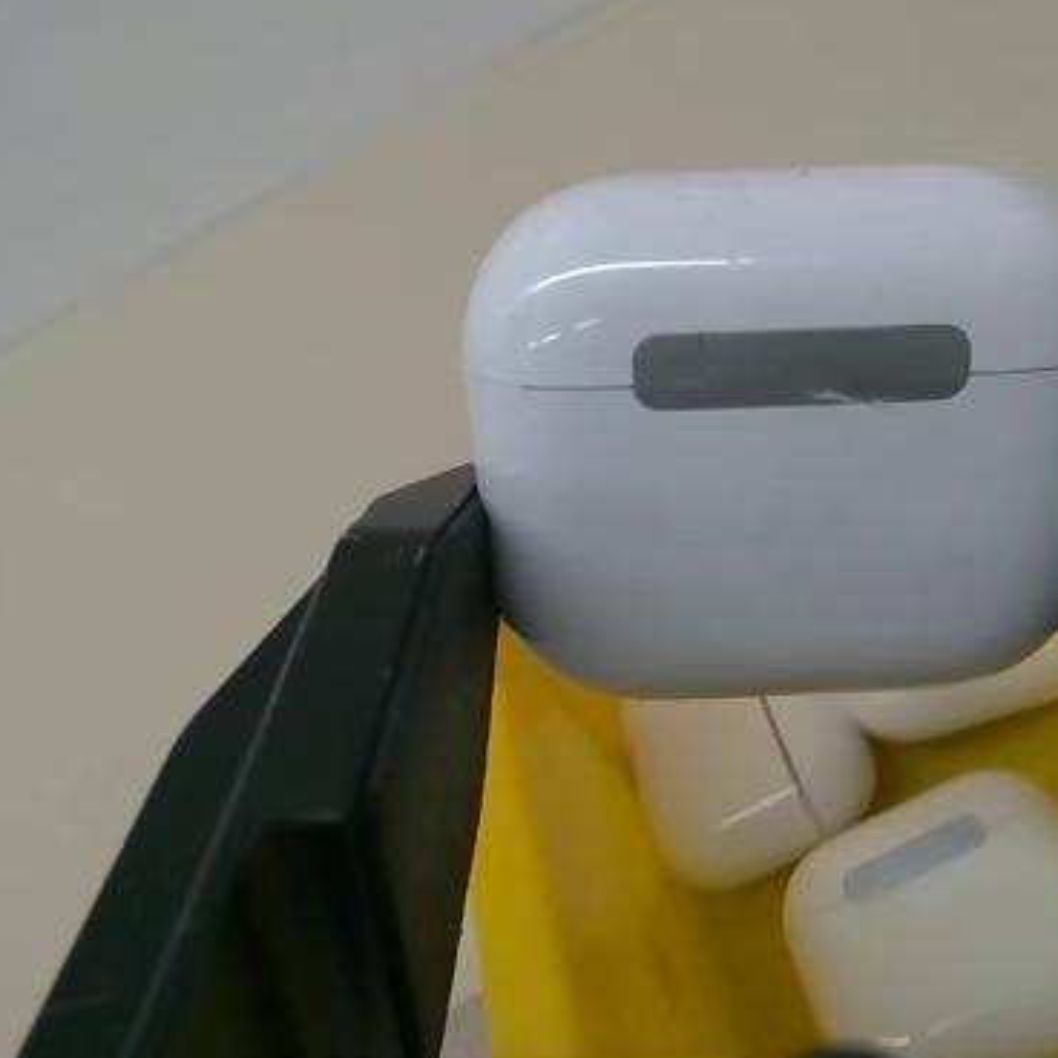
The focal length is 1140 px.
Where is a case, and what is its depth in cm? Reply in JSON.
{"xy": [786, 418], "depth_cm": 8.3}
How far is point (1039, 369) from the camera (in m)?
0.082
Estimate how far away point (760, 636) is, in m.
0.088
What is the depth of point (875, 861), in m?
0.180
